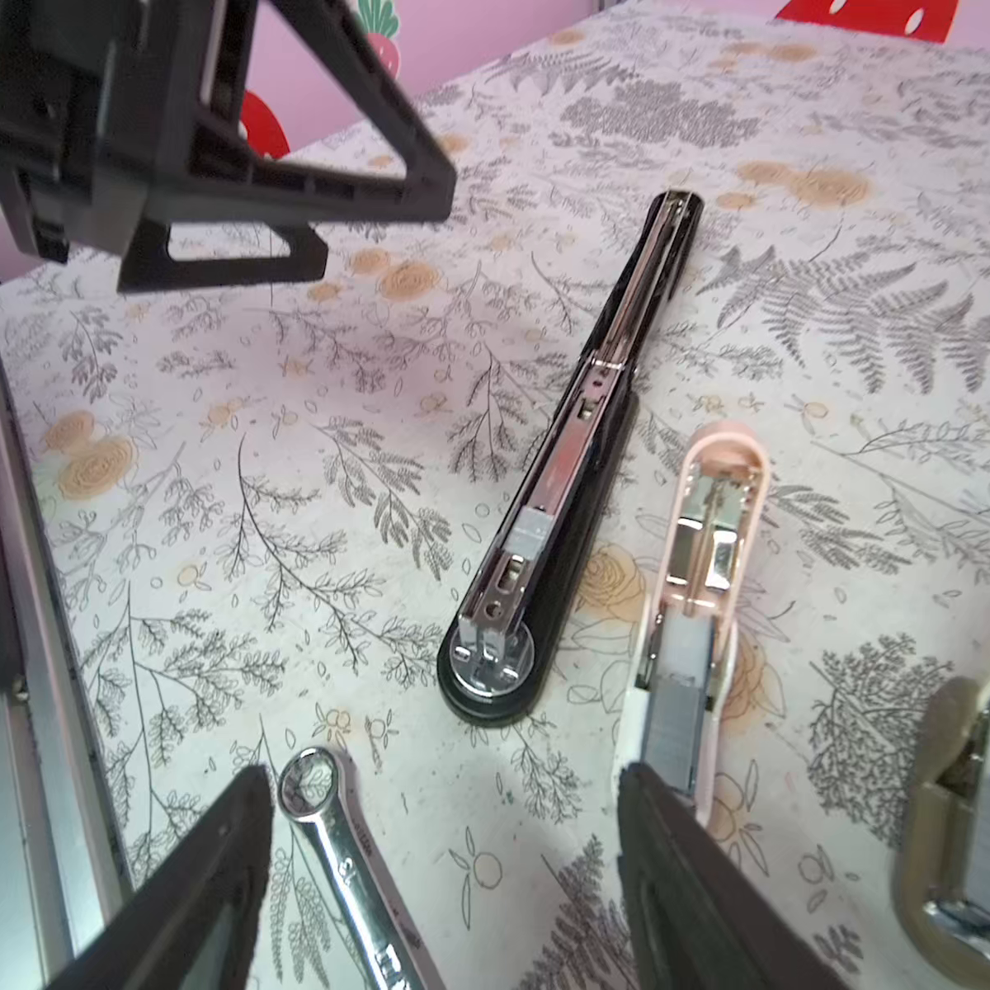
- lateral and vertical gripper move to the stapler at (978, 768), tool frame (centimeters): right 13.7 / down 3.7
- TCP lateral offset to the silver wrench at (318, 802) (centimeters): left 3.8
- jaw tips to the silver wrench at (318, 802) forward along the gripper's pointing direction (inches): 2.1
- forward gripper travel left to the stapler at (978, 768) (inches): 1.2
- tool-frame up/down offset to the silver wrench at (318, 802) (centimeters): down 7.6
